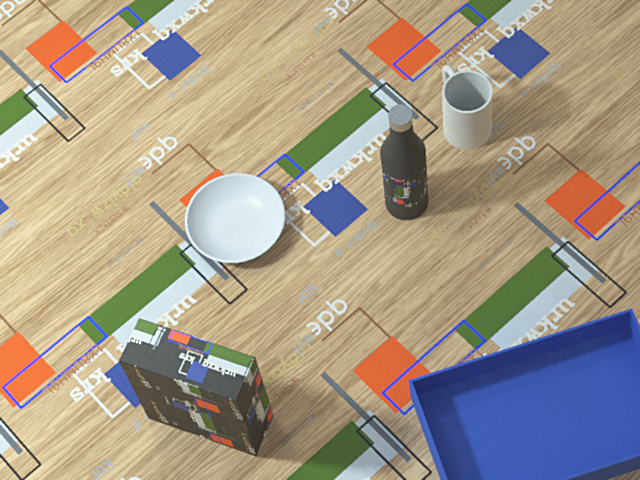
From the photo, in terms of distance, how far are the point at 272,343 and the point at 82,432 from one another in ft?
0.902

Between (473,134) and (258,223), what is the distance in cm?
32.0

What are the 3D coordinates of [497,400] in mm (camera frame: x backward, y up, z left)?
(-2067, -207, -229)

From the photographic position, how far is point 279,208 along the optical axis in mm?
2197

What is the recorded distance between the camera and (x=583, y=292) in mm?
2128

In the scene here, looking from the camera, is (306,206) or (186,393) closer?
(186,393)

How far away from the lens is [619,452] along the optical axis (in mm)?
2022

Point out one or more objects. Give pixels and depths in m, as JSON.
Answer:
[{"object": "mug", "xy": [466, 98], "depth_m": 2.241}, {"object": "box", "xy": [198, 386], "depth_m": 1.898}]

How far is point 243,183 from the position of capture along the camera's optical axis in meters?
2.225

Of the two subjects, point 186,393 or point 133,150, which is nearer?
point 186,393

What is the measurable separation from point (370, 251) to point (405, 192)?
0.349 feet

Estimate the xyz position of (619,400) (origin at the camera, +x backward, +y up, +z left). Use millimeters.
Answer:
(-2053, -206, -384)

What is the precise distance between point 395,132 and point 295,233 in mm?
257

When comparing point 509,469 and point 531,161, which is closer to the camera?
point 509,469

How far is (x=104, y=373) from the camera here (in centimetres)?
213.4

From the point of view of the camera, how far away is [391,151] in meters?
2.059

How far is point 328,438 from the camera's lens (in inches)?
81.36

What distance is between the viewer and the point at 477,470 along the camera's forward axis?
6.651ft
